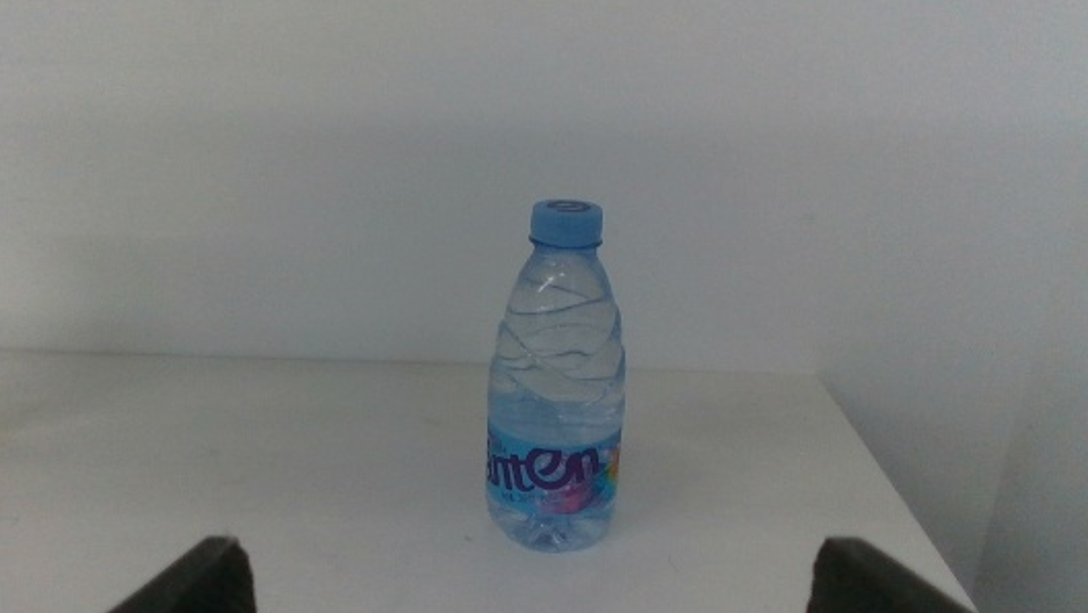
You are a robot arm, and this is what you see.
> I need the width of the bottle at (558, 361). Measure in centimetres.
Around 6.4 cm.
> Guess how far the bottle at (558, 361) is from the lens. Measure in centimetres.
Around 42.8 cm.
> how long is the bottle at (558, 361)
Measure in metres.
Around 0.169 m.
